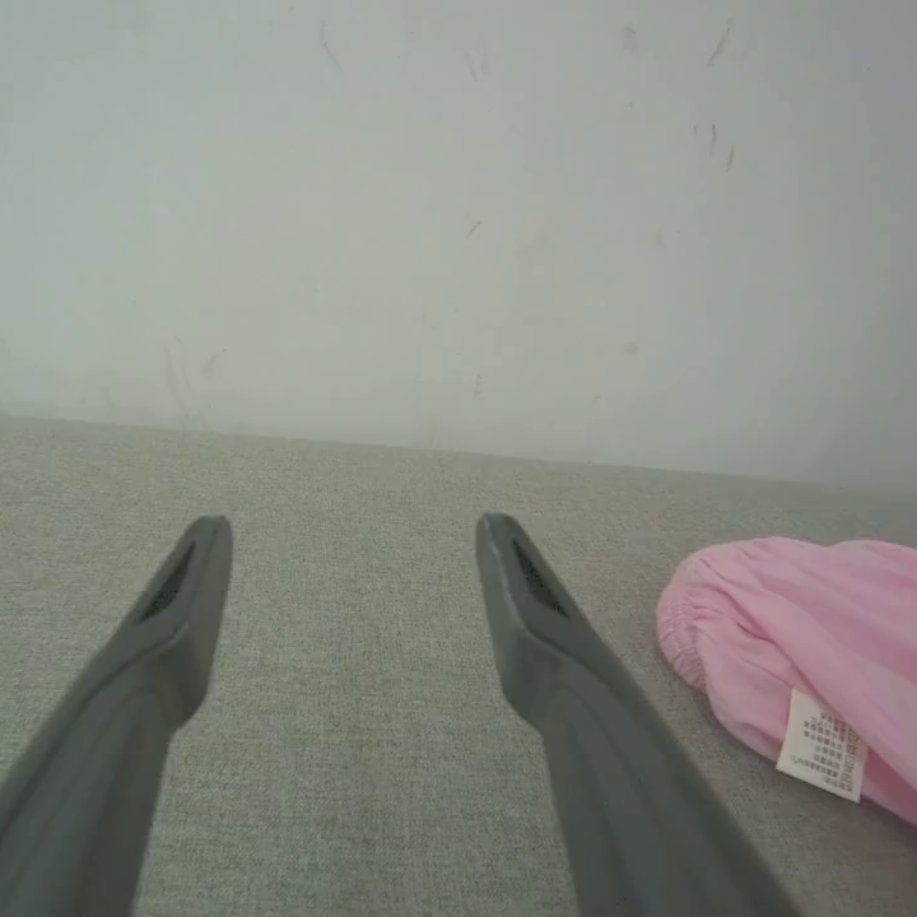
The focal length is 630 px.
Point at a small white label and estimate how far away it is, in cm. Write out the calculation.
Location: (824, 749)
Endpoints: (787, 729), (864, 762)
Size in the image = √((864 - 787)² + (762 - 729)²) = 84 px
Real size ≈ 2.7 cm
Depth = focal length · real size / size in the image = 630 · 2.7 / 84 = 20.2 cm
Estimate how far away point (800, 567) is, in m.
0.24
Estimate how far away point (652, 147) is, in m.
0.45
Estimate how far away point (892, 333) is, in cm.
52.1
